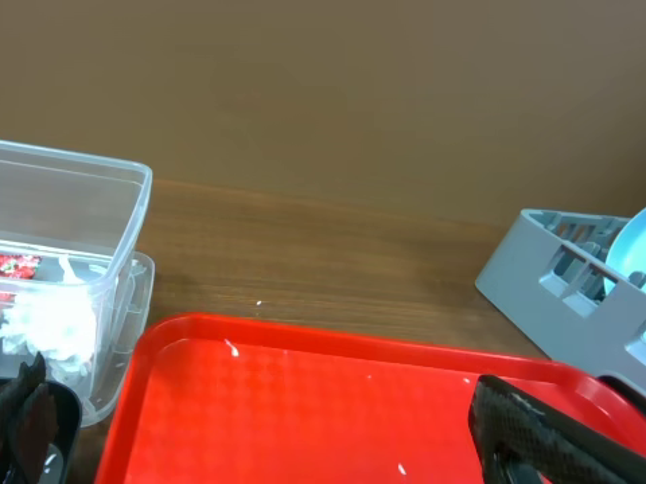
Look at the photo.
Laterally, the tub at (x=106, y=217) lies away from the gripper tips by 13.4 cm left.
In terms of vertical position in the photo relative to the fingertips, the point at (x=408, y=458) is further down.
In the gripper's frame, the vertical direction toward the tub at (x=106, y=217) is down.
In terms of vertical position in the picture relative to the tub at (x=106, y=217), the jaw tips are further down.
